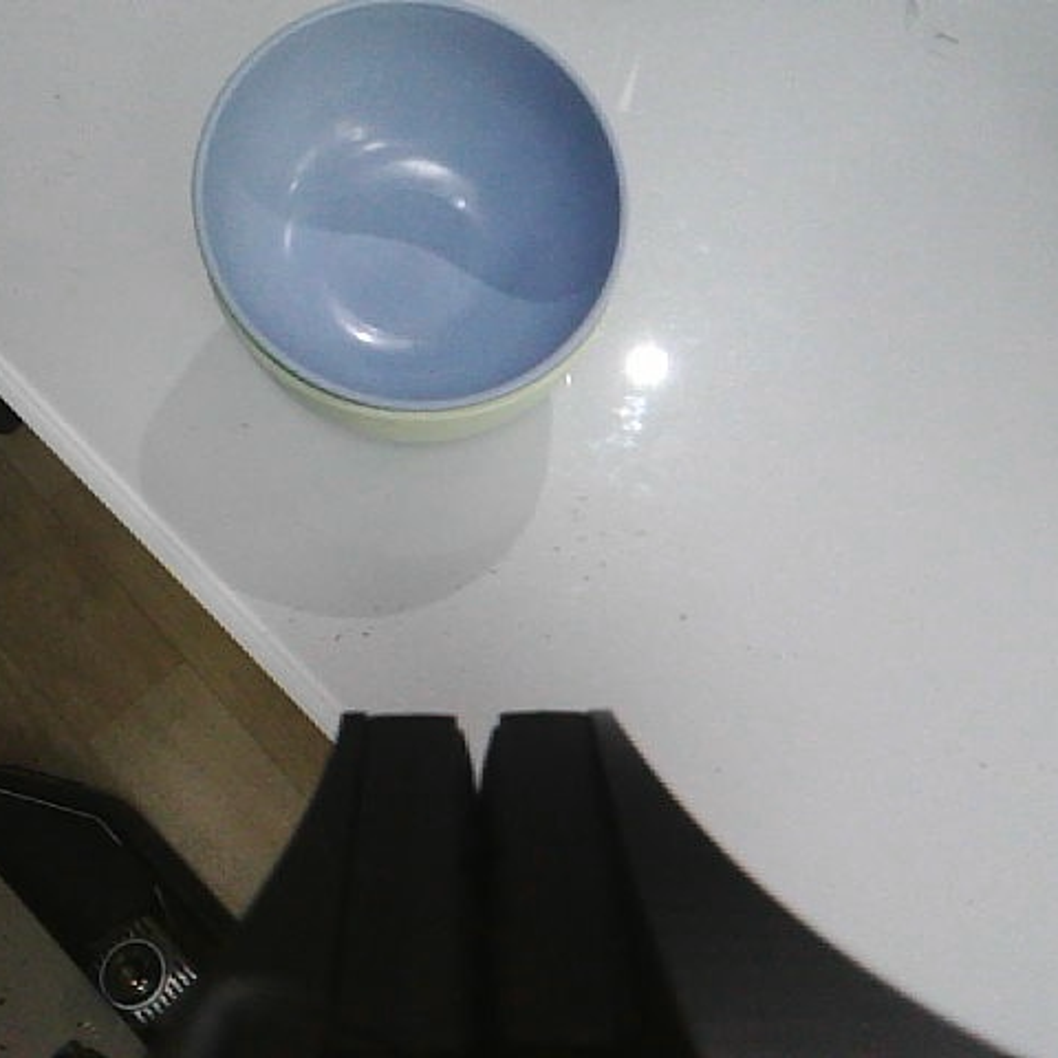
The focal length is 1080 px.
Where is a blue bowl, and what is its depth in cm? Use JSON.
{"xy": [408, 192], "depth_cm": 38.8}
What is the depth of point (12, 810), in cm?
92.2
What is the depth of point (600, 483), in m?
0.38
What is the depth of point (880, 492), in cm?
38.8
